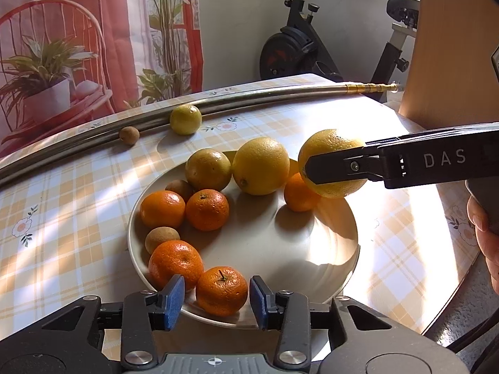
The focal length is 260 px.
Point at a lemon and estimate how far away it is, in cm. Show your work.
Location: (262, 163)
Edges: (261, 137), (261, 195)
Size in the image = 195 − 137 = 58 px
True size ≈ 5.6 cm
Depth = focal length × true size ÷ size in the image = 260 × 5.6 ÷ 58 = 25.1 cm
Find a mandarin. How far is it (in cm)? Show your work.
Location: (172, 257)
Edges: (148, 263), (203, 267)
Size in the image = √((203 − 148)² + (267 − 263)²) = 55 px
True size ≈ 3.8 cm
Depth = focal length × true size ÷ size in the image = 260 × 3.8 ÷ 55 = 18.0 cm
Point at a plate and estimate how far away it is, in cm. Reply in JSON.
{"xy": [306, 253], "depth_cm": 21.0}
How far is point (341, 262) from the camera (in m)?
0.195
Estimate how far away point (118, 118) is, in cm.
43.9
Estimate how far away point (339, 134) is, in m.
0.164
